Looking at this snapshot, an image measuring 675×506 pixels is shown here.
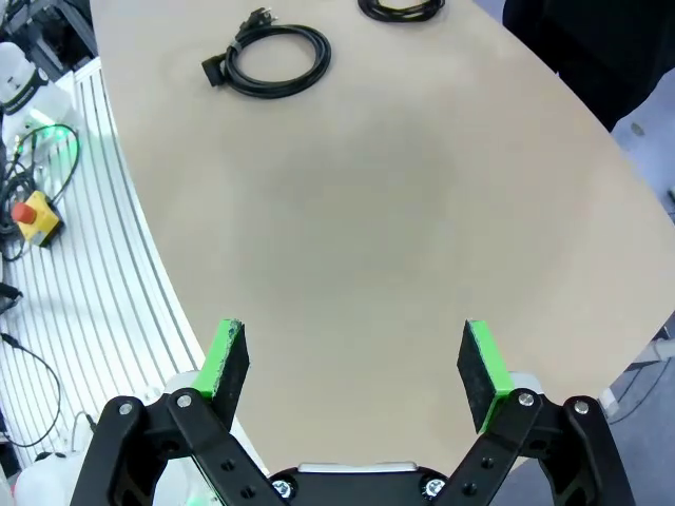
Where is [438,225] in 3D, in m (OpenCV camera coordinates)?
(0.107, -0.041, 0.402)

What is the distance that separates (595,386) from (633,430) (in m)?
1.196

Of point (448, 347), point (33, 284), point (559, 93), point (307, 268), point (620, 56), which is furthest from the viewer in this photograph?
point (33, 284)

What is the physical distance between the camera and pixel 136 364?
0.527 metres

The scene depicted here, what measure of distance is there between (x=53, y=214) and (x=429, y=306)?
682 millimetres

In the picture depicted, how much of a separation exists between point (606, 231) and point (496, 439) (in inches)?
16.94

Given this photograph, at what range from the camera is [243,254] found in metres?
0.409

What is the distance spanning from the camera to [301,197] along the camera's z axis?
0.421 metres

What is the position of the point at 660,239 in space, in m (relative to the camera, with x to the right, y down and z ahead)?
(0.428, -0.030, 0.377)

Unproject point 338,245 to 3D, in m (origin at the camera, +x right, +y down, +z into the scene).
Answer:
(-0.001, -0.019, 0.404)

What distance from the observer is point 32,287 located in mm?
582

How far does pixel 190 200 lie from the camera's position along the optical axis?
0.431 m

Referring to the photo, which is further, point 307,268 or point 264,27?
point 264,27

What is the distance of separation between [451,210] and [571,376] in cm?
23.0

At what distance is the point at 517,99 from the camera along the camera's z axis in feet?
1.446

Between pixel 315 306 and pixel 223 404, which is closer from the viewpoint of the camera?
pixel 223 404

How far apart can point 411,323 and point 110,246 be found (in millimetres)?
527

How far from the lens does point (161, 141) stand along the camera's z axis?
45.9 cm

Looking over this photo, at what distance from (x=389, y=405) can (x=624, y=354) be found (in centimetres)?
28.6

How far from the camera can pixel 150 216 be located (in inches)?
16.94

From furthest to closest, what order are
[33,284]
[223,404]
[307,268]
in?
[33,284], [307,268], [223,404]

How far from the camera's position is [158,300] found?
55.2 centimetres

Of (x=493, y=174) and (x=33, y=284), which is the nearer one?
(x=493, y=174)
